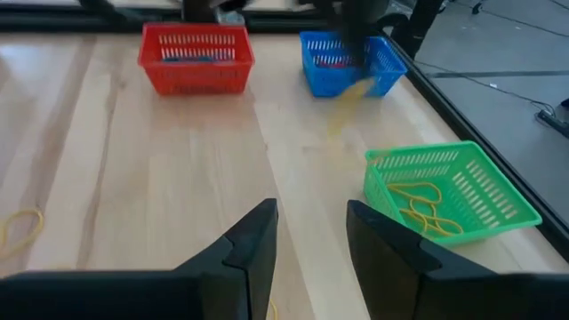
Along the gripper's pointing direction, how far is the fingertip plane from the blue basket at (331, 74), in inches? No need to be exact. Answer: 14 inches
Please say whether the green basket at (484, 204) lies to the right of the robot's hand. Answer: yes
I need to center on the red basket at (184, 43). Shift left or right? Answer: left
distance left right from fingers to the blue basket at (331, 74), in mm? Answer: right 56 millimetres
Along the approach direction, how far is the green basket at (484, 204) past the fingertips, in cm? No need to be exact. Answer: 20 centimetres
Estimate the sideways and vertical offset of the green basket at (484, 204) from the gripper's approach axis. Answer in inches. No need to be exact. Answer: right 9 inches / down 4 inches
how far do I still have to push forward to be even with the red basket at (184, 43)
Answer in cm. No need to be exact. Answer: 40 centimetres
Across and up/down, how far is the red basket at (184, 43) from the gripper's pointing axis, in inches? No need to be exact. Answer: left 7 inches / up 3 inches
